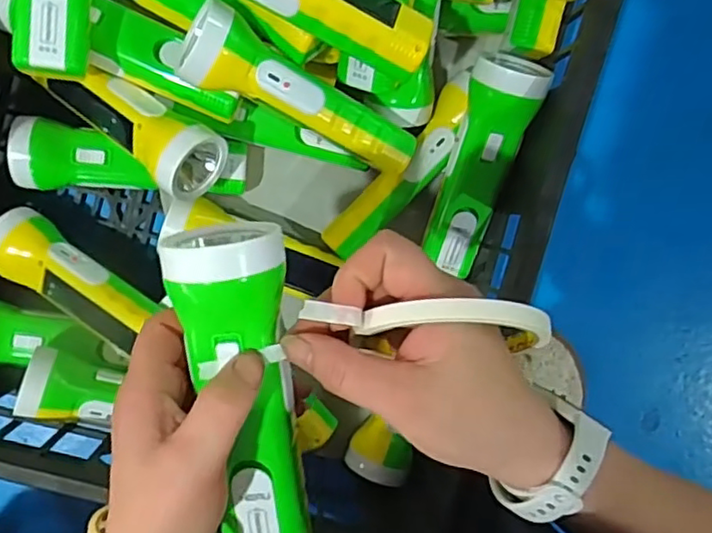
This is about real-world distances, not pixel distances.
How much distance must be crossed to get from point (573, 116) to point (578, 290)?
191 millimetres

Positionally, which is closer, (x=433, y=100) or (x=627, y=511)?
(x=627, y=511)

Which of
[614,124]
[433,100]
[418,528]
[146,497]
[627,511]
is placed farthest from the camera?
[614,124]

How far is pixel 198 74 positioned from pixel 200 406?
0.217m

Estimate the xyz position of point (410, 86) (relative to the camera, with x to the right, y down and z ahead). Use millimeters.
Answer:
(40, -133, 461)

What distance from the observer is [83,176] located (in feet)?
1.522

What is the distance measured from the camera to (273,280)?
27.6 cm

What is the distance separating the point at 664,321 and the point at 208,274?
0.438m

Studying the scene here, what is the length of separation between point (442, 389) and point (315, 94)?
0.770 feet

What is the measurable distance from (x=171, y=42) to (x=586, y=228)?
1.175ft

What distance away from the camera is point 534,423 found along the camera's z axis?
0.876 feet

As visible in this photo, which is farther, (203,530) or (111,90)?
(111,90)

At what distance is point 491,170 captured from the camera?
1.469 feet

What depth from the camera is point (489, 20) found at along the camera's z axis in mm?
475

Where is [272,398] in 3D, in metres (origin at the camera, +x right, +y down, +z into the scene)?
(-0.038, 0.060, 0.284)

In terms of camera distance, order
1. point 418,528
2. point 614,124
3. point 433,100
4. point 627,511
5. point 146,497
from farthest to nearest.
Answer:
1. point 614,124
2. point 433,100
3. point 418,528
4. point 627,511
5. point 146,497

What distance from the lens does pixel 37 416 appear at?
0.429 meters

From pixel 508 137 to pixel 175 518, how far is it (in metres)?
0.318

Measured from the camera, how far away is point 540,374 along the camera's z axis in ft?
1.654

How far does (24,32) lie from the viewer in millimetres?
374

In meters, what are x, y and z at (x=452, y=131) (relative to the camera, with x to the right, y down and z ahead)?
(0.072, -0.100, 0.465)

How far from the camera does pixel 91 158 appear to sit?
18.22 inches

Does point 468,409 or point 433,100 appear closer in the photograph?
point 468,409
